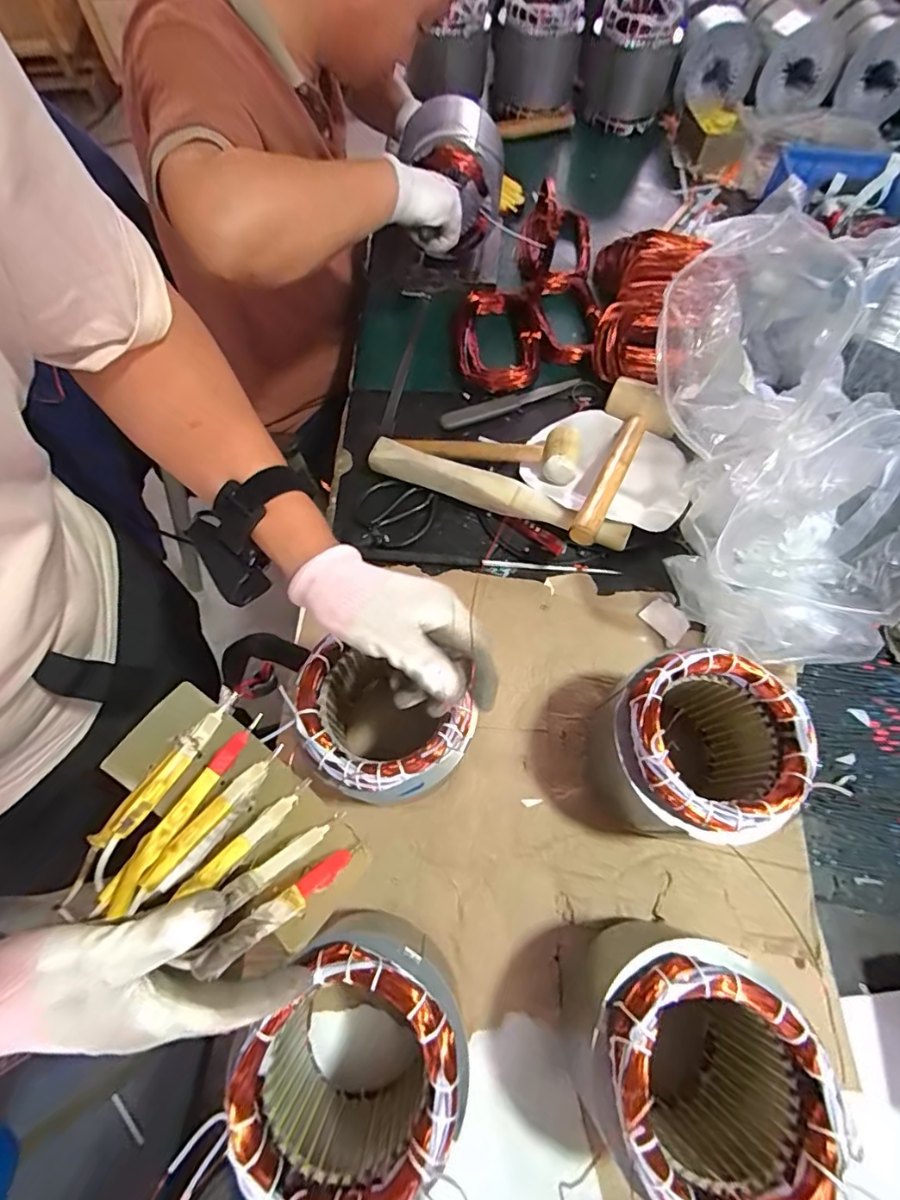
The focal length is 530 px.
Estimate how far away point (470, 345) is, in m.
0.772
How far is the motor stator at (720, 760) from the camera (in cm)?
48.7
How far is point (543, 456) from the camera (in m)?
0.652
